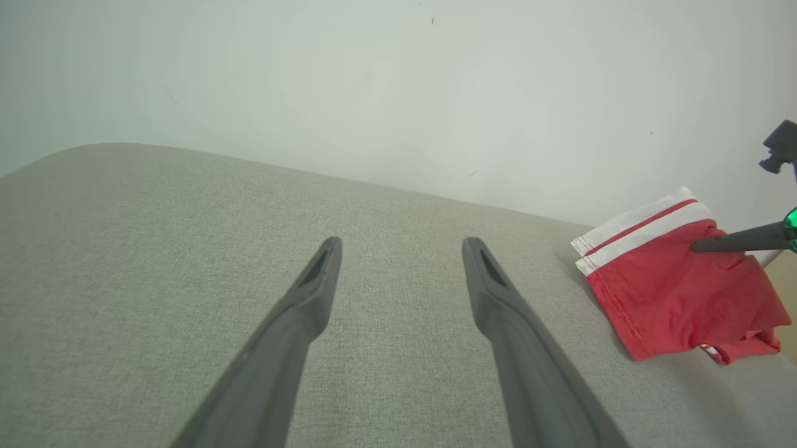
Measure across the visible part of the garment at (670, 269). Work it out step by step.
Physical size ≈ 20.4 cm
Edges: (638, 209), (722, 364)
Size in the image = √((722 - 638)² + (364 - 209)²) = 176 px
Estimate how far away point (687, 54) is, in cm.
56.5
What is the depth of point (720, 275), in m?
0.271
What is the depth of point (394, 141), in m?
0.582
